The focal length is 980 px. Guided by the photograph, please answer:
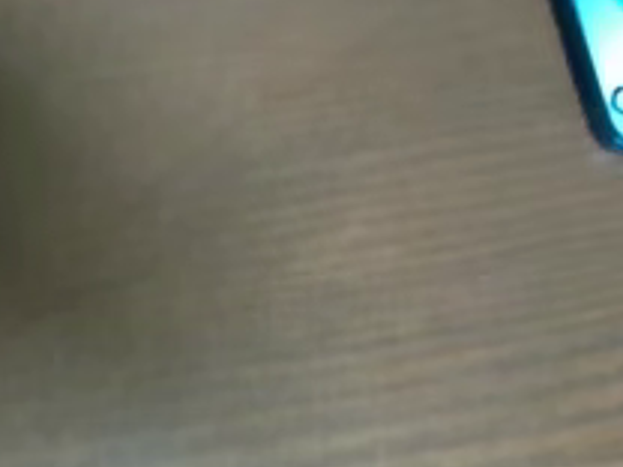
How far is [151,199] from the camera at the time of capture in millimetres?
244

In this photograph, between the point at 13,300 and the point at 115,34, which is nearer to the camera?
the point at 13,300

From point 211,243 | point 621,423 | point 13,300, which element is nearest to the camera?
point 13,300

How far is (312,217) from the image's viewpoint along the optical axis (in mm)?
257

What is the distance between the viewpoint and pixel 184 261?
0.243 metres

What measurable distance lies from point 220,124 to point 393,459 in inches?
3.70

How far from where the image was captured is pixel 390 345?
0.256 m

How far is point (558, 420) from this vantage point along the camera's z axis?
0.266m

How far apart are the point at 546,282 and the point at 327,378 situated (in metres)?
0.065

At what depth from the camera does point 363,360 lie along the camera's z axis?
25.3cm

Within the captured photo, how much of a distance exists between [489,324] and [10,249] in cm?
12.3

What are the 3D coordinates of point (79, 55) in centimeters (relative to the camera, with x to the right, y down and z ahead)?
(-6.0, -4.6, 24.7)

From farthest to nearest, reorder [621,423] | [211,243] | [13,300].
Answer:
1. [621,423]
2. [211,243]
3. [13,300]

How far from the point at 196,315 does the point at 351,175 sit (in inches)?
2.23

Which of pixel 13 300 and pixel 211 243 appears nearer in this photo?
pixel 13 300

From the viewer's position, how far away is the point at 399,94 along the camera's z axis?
275 mm

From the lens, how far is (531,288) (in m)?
0.273

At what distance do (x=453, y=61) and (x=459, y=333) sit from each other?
7.5 centimetres

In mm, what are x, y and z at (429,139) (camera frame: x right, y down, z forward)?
(29, -25, 274)

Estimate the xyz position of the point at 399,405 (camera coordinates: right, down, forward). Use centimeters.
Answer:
(2.0, 4.3, 25.3)

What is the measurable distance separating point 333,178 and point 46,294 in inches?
3.19

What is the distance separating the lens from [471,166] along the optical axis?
10.87 inches
